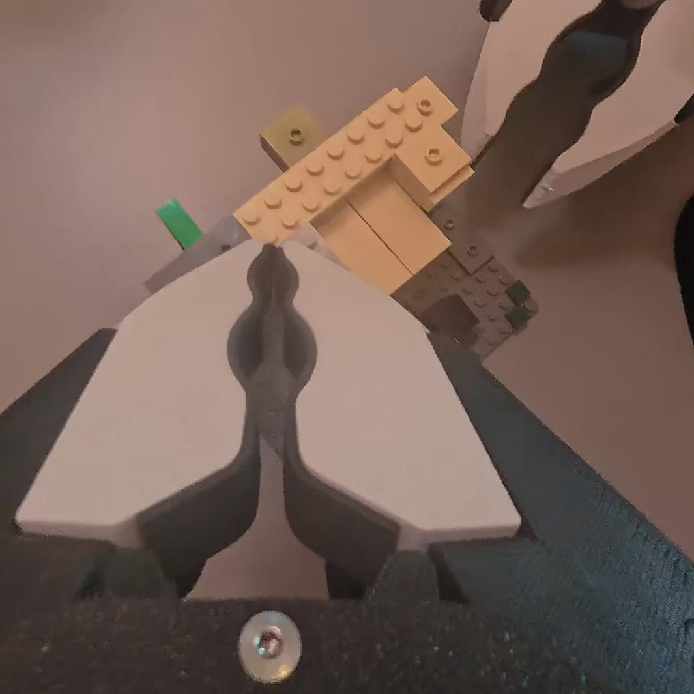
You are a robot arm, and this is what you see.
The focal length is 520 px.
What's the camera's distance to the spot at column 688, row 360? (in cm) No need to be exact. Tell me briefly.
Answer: The spot at column 688, row 360 appears at a camera distance of 27 cm.
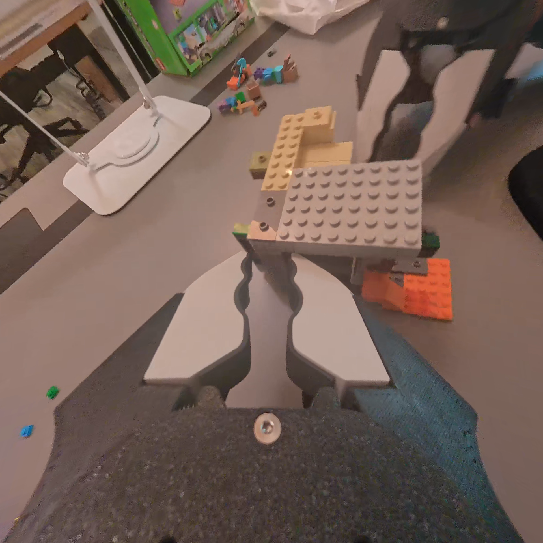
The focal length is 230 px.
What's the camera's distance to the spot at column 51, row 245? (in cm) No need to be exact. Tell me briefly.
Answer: The spot at column 51, row 245 appears at a camera distance of 31 cm.
